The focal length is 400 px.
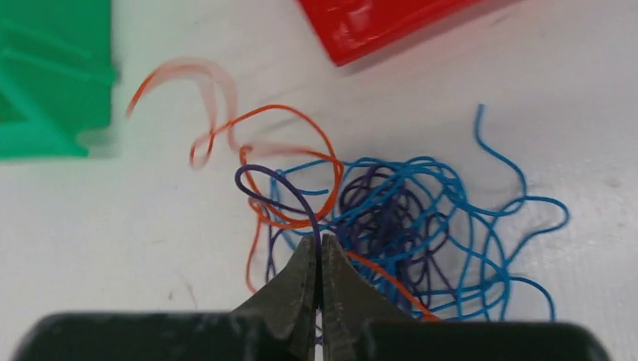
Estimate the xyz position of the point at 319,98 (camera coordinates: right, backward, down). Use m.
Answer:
(0.000, -0.224, -0.046)

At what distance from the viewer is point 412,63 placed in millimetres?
206

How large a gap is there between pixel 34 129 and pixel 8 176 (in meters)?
0.108

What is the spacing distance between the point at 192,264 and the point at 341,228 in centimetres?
10.5

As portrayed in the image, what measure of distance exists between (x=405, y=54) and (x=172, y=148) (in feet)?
0.512

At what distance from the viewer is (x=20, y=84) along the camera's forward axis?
0.214 metres

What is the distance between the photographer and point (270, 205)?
22.6 centimetres

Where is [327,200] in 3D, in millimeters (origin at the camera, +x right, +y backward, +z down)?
(5, -215, 11)

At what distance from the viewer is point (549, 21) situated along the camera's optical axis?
0.184 meters

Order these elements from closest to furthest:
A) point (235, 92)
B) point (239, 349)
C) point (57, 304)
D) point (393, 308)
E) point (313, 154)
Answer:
point (239, 349) → point (393, 308) → point (313, 154) → point (235, 92) → point (57, 304)

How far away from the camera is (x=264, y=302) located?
8.2 cm

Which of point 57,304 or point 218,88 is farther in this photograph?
point 57,304

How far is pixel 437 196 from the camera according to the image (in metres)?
0.197

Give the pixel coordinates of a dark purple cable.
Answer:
(313, 222)

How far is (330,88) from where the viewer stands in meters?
0.222

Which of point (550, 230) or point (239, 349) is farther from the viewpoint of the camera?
point (550, 230)

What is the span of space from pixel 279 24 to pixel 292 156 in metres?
0.079

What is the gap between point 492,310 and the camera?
0.607ft
